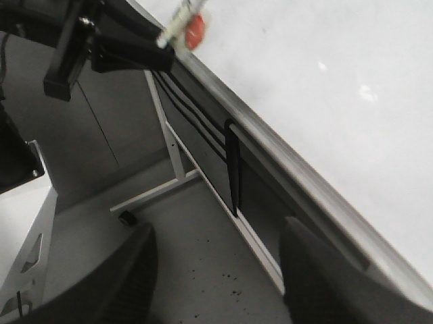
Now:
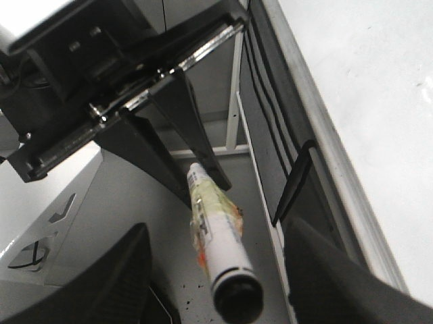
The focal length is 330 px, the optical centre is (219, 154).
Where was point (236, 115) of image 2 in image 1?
[174, 144]
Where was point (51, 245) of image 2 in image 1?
[32, 300]
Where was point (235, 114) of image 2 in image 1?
[172, 143]
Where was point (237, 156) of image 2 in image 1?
[190, 183]
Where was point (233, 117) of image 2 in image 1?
[171, 147]
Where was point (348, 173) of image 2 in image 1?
[249, 114]
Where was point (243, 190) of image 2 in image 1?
[206, 210]
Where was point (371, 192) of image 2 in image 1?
[267, 118]
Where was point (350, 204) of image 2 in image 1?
[257, 132]
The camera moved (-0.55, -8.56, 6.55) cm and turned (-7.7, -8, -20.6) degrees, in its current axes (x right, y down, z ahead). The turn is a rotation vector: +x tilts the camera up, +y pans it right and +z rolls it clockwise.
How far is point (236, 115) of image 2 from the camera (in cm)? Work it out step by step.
In image 1: (174, 144)
Lens distortion: small
Corrected for the turn = (174, 144) rotated by (7.7, 8, 20.6) degrees = (233, 93)
Disparity in y = 93 - 115 = -22 px
Pixels from centre = 93 - 154 = -61 px
Depth = (focal length * move down - pixels from centre * move ahead) / disparity = (330 * (-8.56) - (-61) * 6.55) / (-22) = (-2824.8 - (-399.55)) / (-22) = -2425.25 / (-22) = 110.2 cm
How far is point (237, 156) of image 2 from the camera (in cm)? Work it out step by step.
In image 1: (190, 183)
Lens distortion: small
Corrected for the turn = (190, 183) rotated by (7.7, 8, 20.6) degrees = (235, 136)
Disparity in y = 136 - 156 = -20 px
Pixels from centre = 136 - 154 = -18 px
Depth = (focal length * move down - pixels from centre * move ahead) / disparity = (330 * (-8.56) - (-18) * 6.55) / (-20) = (-2824.8 - (-117.9)) / (-20) = -2706.9 / (-20) = 135.3 cm
